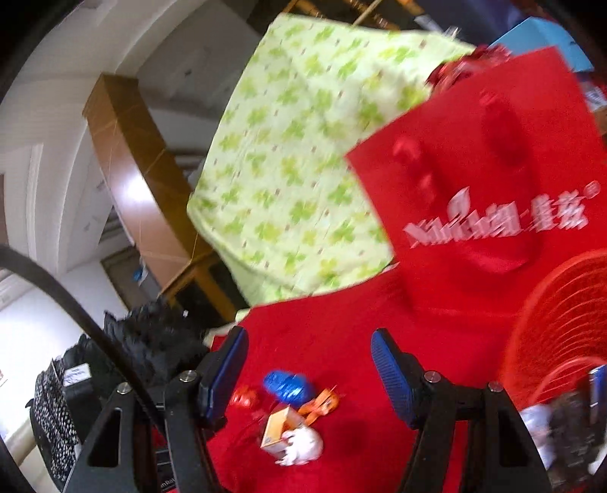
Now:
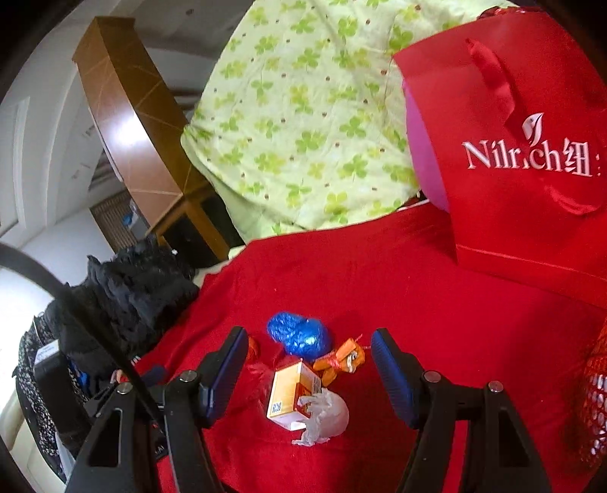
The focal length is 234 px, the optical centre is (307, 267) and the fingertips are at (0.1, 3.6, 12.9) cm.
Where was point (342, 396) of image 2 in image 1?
[320, 432]
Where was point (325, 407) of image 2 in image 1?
[302, 437]
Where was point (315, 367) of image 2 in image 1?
[300, 411]
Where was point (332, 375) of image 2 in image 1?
[313, 417]
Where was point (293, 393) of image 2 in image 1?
[280, 429]
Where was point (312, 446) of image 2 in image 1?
[292, 465]
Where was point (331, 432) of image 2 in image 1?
[306, 456]
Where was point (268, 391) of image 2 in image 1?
[263, 429]
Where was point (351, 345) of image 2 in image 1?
[327, 394]
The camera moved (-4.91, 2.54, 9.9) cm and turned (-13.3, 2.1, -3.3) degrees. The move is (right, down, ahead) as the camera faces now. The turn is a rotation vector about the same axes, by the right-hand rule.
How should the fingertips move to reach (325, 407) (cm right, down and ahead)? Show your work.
Match in image 1: (302, 437)
Lens distortion: too large to triangulate
Depth by eye ≈ 20.7 cm
Right of the camera ≈ 1.9 cm
Down from the camera ≈ 14.3 cm
From the fingertips = (right, down, depth) − fingertips = (1.9, 14.3, 20.7) − (0.1, 3.6, 12.9) = (1.8, 10.7, 7.8) cm
Would the fingertips close on that exact spot? no
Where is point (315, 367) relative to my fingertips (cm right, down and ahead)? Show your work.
Match in image 1: (300, 411)
Lens distortion: too large to triangulate
Depth by eye ≈ 30.2 cm
Right of the camera ≈ 1.1 cm
Down from the camera ≈ 13.8 cm
From the fingertips = (right, down, depth) − fingertips = (1.1, 13.8, 30.2) − (0.1, 3.6, 12.9) = (1.0, 10.2, 17.3) cm
Would the fingertips close on that exact spot? no
